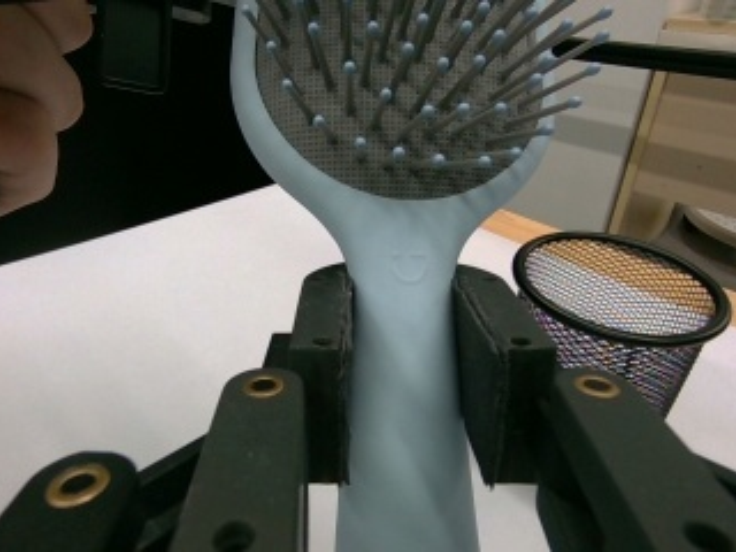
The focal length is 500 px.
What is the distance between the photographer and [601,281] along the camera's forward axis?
257mm

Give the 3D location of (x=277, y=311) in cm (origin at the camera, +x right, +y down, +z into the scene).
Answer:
(-6.7, 2.6, 36.7)

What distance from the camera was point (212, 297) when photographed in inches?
14.96

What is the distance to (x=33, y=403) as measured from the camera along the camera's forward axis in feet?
0.923

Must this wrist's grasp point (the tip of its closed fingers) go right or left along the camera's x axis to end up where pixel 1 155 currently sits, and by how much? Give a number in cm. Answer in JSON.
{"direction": "left", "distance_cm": 8.5}

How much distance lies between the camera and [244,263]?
1.388ft

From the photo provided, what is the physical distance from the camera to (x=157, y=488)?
64mm

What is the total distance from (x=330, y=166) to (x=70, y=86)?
76 mm

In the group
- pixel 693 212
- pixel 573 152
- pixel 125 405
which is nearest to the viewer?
pixel 125 405

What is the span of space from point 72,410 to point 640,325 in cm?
30.7

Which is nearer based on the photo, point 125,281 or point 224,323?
point 224,323

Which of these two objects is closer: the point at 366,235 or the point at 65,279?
the point at 366,235

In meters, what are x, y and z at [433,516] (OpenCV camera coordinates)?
(0.011, 0.041, 0.086)

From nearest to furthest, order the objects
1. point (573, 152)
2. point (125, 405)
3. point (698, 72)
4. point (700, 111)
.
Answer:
1. point (125, 405)
2. point (698, 72)
3. point (700, 111)
4. point (573, 152)

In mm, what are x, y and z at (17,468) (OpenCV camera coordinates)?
(-175, 96, 244)

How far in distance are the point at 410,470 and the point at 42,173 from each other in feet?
0.359

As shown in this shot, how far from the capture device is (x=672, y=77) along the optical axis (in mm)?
1207

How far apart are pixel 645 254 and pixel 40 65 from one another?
254 millimetres

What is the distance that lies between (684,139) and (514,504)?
131.0 cm

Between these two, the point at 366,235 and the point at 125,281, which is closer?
the point at 366,235

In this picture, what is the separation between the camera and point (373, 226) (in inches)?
3.77

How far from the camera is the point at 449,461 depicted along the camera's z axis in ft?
0.292

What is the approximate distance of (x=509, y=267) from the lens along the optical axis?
0.428 meters

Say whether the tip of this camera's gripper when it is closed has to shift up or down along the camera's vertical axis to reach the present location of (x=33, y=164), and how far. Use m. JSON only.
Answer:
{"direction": "up", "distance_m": 0.032}

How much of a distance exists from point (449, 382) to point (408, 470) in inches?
0.67

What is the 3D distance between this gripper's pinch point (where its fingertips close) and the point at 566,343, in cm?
12.7

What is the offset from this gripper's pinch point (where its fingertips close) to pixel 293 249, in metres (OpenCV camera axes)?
(-0.073, -0.030, 0.333)
